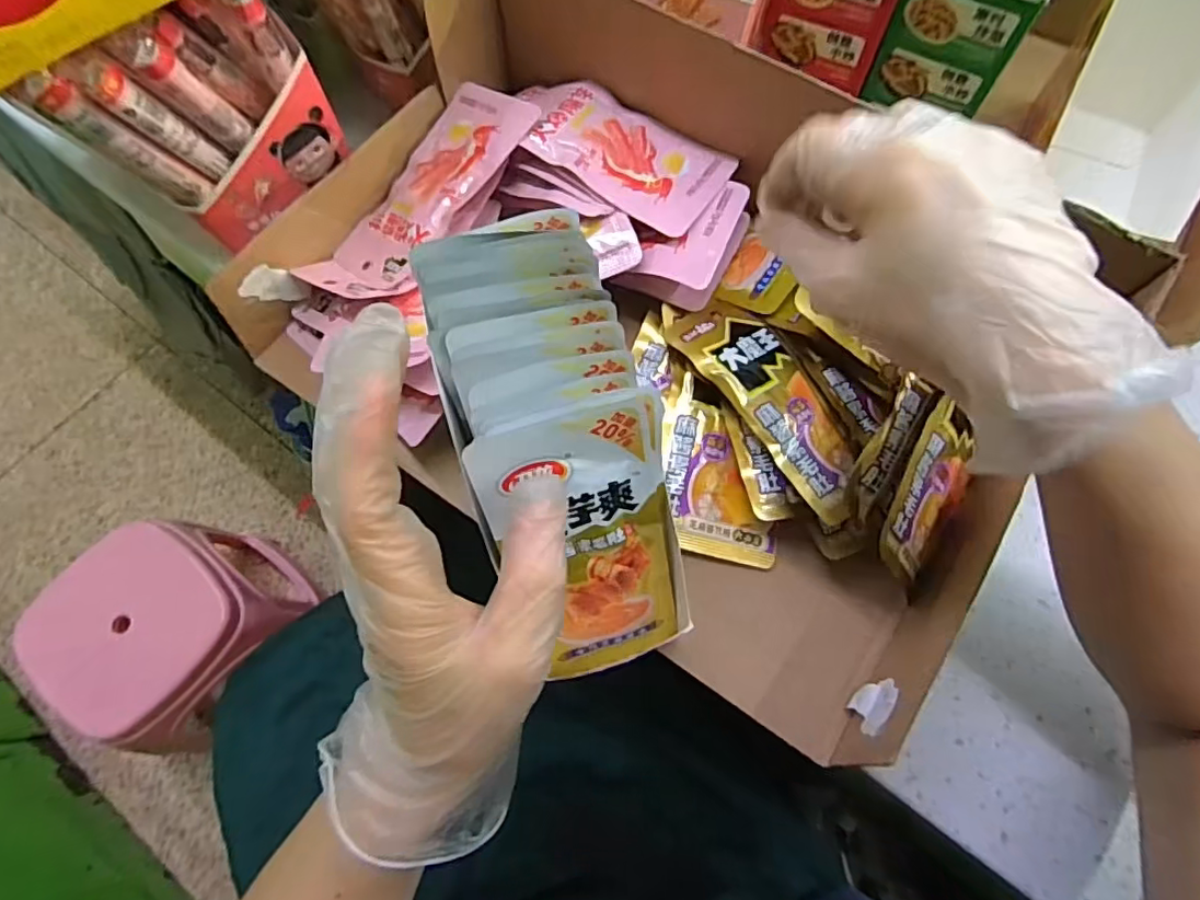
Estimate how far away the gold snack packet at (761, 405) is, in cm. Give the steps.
Edge pixels: (663, 307), (845, 519)
True size: about 15.7 cm
Size in the image = sqrt((845 - 663)^2 + (519 - 307)^2) = 279 px
Focal length: about 640 px
Distance from the camera = focal length * true size / size in the image = 640 * 15.7 / 279 = 36.0 cm
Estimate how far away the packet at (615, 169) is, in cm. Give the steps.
Edge pixels: (519, 95), (712, 199)
True size: about 13.3 cm
Size in the image = sqrt((712 - 519)^2 + (199 - 95)^2) = 219 px
Distance from the camera = focal length * true size / size in the image = 640 * 13.3 / 219 = 38.9 cm
